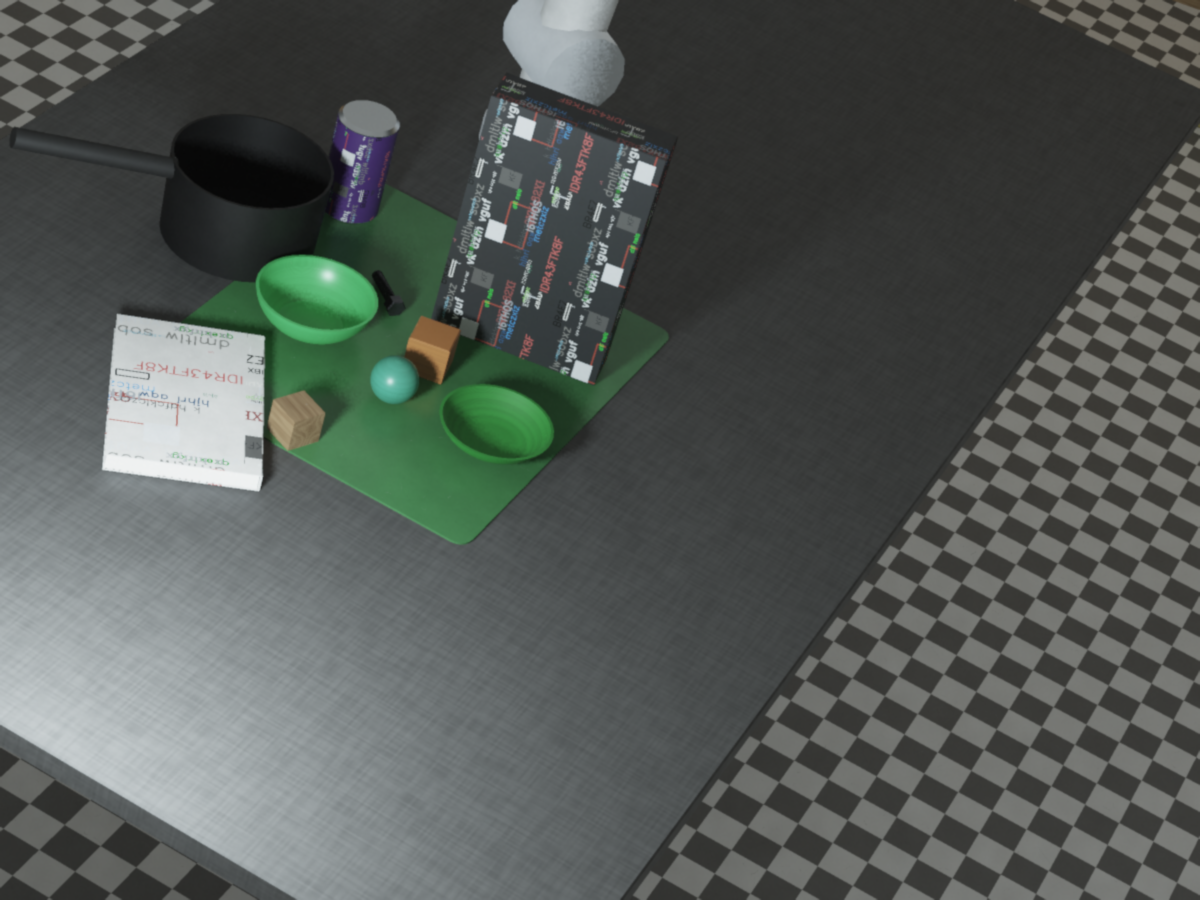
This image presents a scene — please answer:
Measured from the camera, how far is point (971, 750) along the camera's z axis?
4024mm

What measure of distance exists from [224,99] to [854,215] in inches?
29.38

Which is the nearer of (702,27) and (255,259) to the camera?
(255,259)

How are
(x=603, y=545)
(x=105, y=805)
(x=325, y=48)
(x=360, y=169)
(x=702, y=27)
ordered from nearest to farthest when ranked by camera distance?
(x=105, y=805) → (x=603, y=545) → (x=360, y=169) → (x=325, y=48) → (x=702, y=27)

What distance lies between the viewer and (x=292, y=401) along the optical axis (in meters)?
2.70

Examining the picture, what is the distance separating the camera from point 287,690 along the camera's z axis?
245.4 centimetres

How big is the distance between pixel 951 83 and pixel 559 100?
3.194 ft

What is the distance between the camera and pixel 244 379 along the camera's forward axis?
2736 millimetres

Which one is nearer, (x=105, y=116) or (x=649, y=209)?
(x=649, y=209)

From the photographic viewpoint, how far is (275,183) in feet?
9.83

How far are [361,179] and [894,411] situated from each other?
24.51 inches

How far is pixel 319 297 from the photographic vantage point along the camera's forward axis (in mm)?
2887

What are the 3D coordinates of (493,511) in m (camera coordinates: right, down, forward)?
(-0.103, 0.060, 2.708)

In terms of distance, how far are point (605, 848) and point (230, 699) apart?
350mm

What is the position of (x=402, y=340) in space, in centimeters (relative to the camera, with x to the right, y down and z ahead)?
(-20.4, -11.3, 288.0)

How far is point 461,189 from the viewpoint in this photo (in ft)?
10.25

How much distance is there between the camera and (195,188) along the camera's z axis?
2833 millimetres

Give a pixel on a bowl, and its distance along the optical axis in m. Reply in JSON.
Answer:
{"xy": [496, 424], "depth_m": 2.806}
